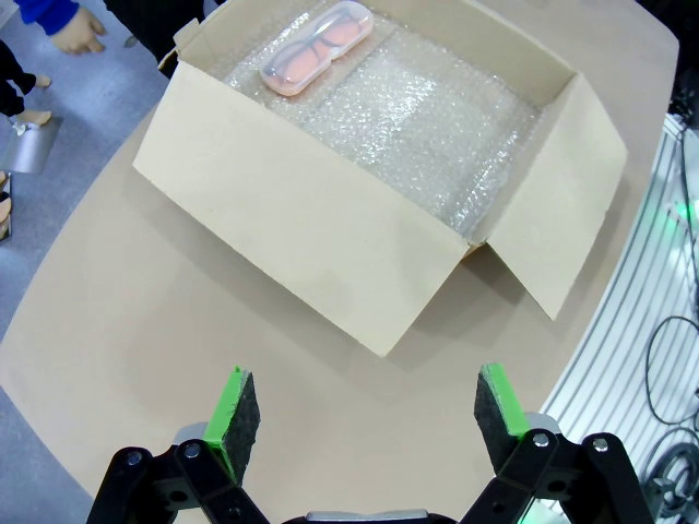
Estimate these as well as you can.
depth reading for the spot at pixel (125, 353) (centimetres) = 39
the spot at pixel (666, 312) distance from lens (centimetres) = 55
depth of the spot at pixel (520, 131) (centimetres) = 43
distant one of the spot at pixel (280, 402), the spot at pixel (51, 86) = spot at pixel (51, 86)
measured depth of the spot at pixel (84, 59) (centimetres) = 148
